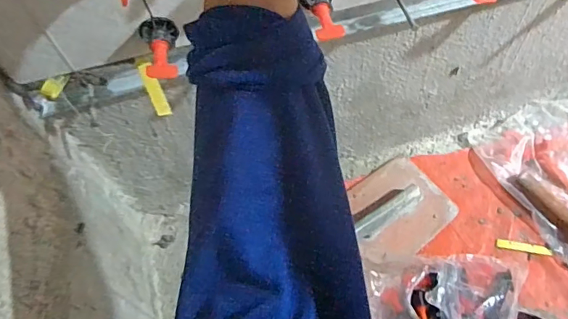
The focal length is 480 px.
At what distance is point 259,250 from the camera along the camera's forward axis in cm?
26.6

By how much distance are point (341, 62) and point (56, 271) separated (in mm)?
367

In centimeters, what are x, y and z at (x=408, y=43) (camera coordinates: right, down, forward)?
(15.7, -14.4, 57.6)

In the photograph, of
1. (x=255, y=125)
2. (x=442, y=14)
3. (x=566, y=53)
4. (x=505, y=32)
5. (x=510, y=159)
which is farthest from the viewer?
(x=510, y=159)

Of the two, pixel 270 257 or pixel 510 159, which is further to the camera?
pixel 510 159

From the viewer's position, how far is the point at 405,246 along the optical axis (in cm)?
72.8

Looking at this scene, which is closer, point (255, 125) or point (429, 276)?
point (255, 125)

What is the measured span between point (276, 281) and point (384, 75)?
16.69 inches

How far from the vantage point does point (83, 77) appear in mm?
480

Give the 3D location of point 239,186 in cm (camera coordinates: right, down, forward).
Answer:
(-2.2, 1.4, 26.5)

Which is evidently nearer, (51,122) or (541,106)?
(51,122)

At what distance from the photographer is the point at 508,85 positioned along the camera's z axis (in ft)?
2.35

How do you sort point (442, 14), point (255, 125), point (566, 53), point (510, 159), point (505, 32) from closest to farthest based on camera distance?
point (255, 125)
point (442, 14)
point (505, 32)
point (566, 53)
point (510, 159)

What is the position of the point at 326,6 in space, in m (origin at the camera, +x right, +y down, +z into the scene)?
(0.040, -0.140, 0.430)

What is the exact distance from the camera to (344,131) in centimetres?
71.3

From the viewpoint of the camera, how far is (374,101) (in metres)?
0.67

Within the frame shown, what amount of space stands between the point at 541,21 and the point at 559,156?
26.6cm

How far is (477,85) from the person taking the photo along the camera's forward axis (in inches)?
27.47

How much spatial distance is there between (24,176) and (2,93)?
76 millimetres

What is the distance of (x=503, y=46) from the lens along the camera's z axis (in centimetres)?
63.0

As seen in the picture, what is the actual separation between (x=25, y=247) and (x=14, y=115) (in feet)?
0.39

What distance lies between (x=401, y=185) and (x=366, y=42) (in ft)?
0.96

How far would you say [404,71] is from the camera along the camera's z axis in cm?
62.6
